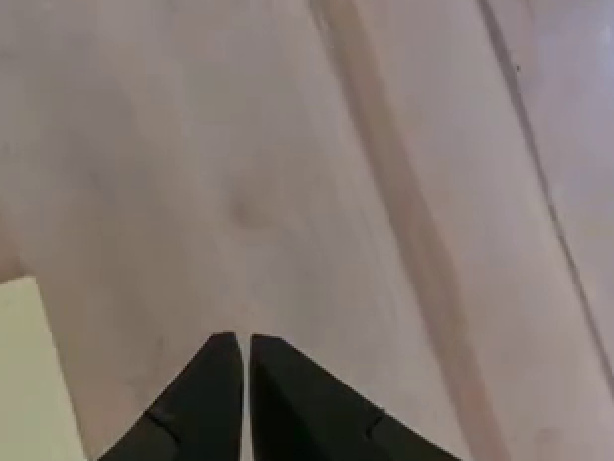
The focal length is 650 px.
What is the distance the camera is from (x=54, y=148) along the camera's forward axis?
0.14 m

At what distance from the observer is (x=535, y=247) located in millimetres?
181

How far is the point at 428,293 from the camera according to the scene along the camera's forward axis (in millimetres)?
171

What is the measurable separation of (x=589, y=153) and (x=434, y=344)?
6.7 cm

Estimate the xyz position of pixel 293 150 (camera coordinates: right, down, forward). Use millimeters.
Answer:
(-4, -20, 161)

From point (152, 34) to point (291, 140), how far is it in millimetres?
42

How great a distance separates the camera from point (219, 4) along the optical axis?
157 mm

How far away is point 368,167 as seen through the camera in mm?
167

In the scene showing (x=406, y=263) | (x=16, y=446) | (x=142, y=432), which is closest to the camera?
(x=142, y=432)

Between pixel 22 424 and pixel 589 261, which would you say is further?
pixel 589 261

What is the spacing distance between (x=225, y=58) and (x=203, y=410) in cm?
10.4

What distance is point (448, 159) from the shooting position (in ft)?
0.57

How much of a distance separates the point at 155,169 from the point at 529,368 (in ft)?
0.36

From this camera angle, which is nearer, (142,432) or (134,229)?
(142,432)

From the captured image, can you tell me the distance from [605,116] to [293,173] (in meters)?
0.09

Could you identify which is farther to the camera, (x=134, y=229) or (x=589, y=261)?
(x=589, y=261)

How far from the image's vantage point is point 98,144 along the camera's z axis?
0.480 ft

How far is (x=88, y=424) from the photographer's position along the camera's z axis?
0.466 ft

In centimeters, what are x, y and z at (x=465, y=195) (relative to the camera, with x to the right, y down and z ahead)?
(4.0, -0.9, 17.6)

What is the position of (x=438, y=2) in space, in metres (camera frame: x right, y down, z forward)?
(0.033, -0.058, 0.176)

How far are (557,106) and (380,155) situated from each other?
0.05 m

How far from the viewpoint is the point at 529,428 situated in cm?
17.8

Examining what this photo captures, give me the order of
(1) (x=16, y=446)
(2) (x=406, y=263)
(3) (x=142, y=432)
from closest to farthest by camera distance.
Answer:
(3) (x=142, y=432), (1) (x=16, y=446), (2) (x=406, y=263)
